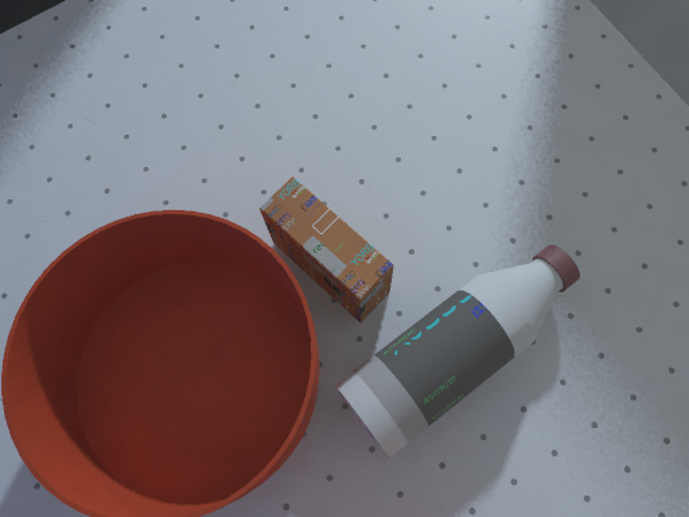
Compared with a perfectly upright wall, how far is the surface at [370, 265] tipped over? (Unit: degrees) 90
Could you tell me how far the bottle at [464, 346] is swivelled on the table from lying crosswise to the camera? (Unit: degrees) 37
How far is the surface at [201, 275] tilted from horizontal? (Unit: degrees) 0
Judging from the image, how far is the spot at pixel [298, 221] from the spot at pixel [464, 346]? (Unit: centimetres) 13
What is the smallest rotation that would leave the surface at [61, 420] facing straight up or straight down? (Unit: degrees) 86
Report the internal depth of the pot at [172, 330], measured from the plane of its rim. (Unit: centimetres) 8
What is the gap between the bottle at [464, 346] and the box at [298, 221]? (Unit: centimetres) 3
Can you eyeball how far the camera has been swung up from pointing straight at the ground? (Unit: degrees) 18
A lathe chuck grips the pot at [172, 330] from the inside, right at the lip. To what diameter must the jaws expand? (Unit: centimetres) 17
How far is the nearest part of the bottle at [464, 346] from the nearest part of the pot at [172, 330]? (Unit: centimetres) 1
